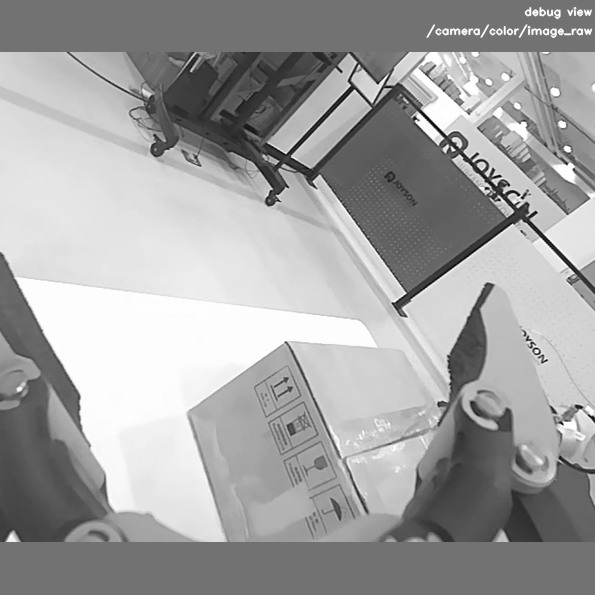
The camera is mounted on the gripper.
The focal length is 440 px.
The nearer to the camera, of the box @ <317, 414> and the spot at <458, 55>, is the box @ <317, 414>.
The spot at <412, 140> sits 3.59 m from the camera.
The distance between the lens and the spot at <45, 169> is 1.53 m.
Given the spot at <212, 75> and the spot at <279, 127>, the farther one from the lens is the spot at <279, 127>.
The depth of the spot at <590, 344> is 2.84 m.
